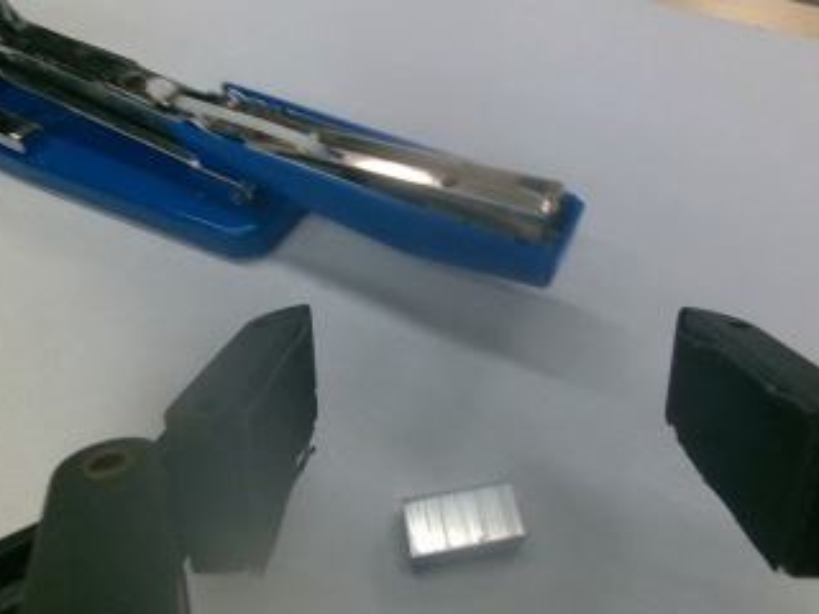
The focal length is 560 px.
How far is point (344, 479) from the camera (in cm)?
12.7
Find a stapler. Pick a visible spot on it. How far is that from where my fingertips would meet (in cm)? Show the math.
Where the fingertips would meet: pixel (485, 338), depth ≈ 11.2 cm
Stapler: pixel (211, 165), depth ≈ 15.9 cm
Forward = object depth - fingertip depth = 15.9 - 11.2 = 4.7 cm
Right of the fingertips ≈ -7.5 cm
Down from the fingertips ≈ -4.7 cm
Total distance = √(forward² + right² + down²) = √(4.7² + (-7.5)² + (-4.7)²) = 10.0 cm
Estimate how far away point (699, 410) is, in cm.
8.6
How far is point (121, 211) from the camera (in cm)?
17.1
